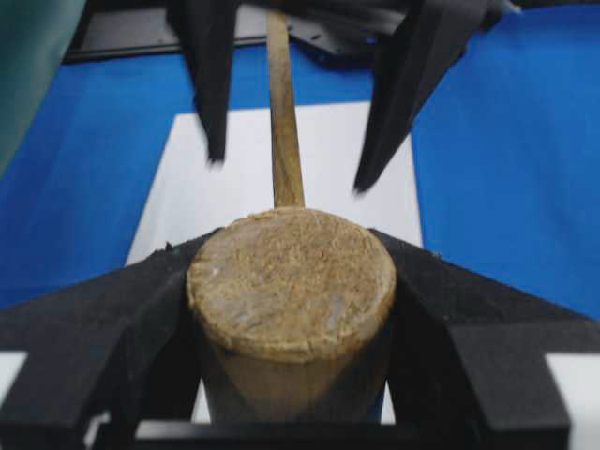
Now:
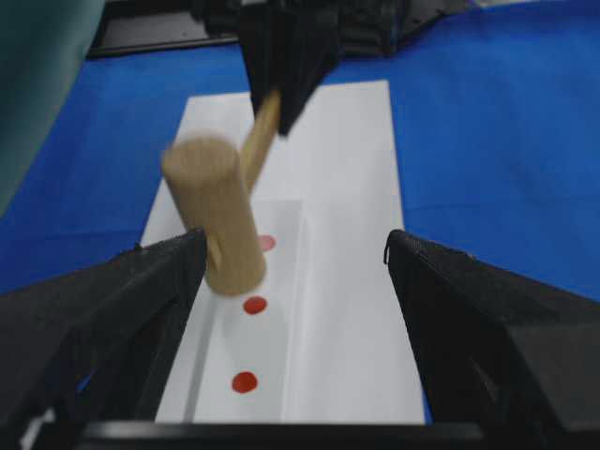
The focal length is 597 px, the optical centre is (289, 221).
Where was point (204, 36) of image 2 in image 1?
hidden
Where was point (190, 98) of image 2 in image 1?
[177, 116]
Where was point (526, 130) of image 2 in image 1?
[570, 167]
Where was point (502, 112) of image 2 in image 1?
[540, 142]
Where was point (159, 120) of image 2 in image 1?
[141, 141]
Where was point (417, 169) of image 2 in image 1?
[442, 213]
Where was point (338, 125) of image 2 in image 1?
[348, 153]
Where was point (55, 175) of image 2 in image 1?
[19, 207]
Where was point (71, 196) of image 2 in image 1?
[35, 235]
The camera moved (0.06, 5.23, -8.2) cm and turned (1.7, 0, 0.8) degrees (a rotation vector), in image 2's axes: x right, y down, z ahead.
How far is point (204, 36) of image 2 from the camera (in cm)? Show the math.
In image 1: hidden, so can't triangulate
Estimated depth ≈ 77.2 cm
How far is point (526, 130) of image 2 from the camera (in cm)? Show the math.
In image 1: (570, 167)
Lens distortion: small
With the camera's turn undone = (570, 167) rotated by (-1.7, 0, -0.8) degrees = (569, 181)
Shift in y = 181 - 130 = 51 px
Pixels from centre = 181 - 221 = -40 px
Depth = (focal length × move down - pixels from centre × move ahead) / shift = (597 × 5.23 - (-40) × (-8.2)) / 51 = (3122.31 - 328) / 51 = 2794.31 / 51 = 54.8 cm
